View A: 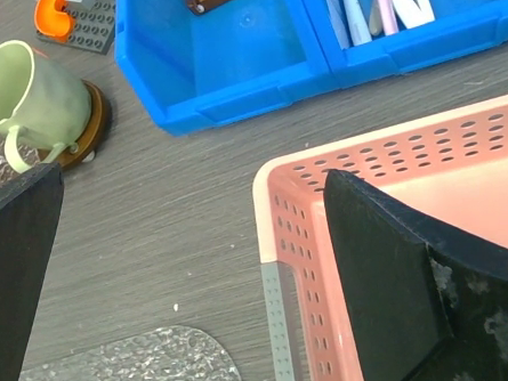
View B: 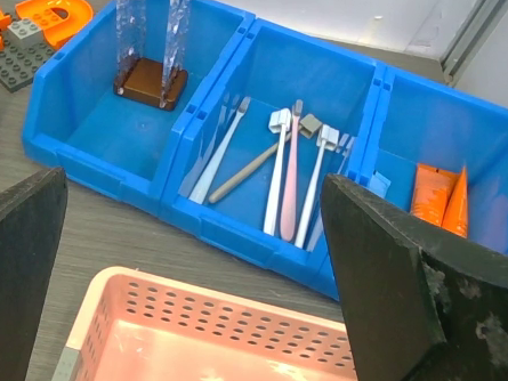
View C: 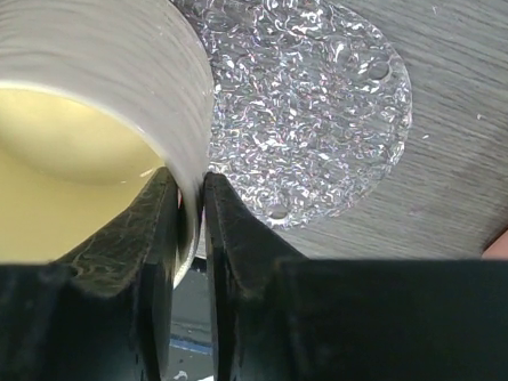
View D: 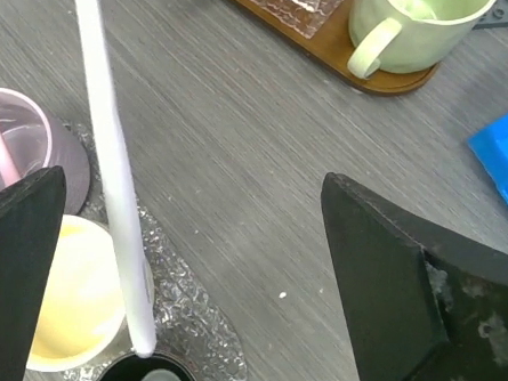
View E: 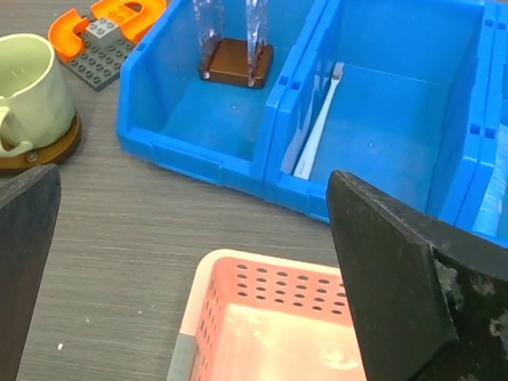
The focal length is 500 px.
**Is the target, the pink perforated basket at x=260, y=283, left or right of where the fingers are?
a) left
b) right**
b

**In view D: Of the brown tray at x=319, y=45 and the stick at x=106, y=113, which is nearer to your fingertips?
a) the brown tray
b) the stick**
b

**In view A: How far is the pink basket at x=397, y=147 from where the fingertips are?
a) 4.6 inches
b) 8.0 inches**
b

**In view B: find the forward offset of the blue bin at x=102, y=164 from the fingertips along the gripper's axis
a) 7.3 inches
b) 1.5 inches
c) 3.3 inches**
a

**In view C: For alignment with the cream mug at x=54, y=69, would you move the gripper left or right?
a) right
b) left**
b

